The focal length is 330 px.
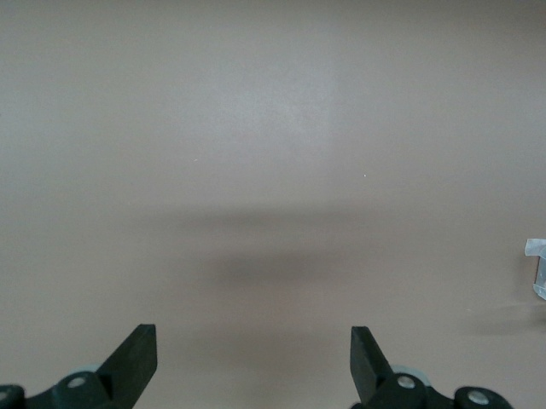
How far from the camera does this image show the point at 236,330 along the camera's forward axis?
0.582 meters

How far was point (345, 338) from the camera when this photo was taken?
58.8 cm

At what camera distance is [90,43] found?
1.607 feet

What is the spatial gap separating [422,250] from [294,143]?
28.2 centimetres

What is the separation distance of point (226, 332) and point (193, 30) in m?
0.496

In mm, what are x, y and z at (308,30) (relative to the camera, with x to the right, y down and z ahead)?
(49, -266, 491)

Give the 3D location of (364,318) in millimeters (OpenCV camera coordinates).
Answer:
(157, 194, 581)

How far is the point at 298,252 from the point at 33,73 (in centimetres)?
49.5

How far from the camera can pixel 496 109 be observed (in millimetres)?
517

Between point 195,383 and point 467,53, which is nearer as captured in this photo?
point 467,53

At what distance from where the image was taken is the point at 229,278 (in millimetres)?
564

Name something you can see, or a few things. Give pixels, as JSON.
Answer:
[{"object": "clear box lid", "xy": [541, 273]}]

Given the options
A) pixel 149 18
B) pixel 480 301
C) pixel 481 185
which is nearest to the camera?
pixel 149 18

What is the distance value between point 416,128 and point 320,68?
17.9 cm

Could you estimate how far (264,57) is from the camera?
0.498 metres

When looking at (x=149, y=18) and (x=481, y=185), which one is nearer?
(x=149, y=18)

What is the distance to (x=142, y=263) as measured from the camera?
0.556 m

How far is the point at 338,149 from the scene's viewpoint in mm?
525
